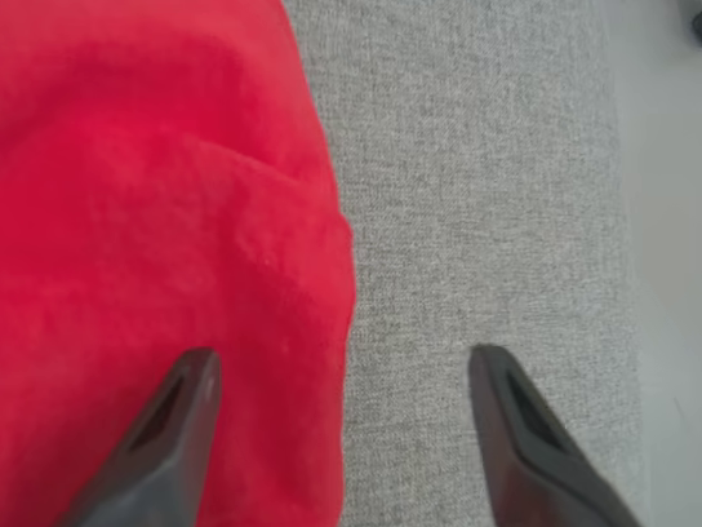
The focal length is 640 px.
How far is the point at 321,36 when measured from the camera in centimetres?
15.9

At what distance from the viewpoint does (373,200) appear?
0.521 ft

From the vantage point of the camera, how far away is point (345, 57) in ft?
0.527

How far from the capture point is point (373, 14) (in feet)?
0.543

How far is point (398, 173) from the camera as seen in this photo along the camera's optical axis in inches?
6.39

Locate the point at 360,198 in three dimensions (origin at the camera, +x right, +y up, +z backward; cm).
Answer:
(0.2, 1.6, -15.8)

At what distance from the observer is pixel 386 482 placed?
152 mm

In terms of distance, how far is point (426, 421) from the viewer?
0.519ft

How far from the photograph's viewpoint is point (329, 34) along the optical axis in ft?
0.524

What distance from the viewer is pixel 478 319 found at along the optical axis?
16.6cm
